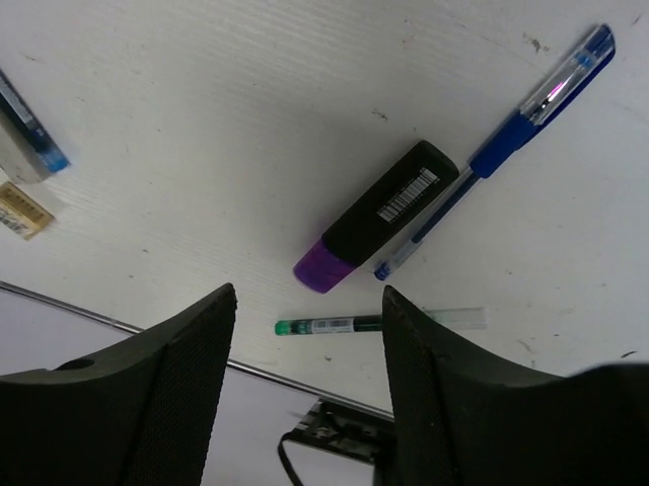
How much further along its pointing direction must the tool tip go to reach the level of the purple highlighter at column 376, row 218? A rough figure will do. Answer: 0.05 m
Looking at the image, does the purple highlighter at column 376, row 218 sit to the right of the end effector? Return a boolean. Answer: true
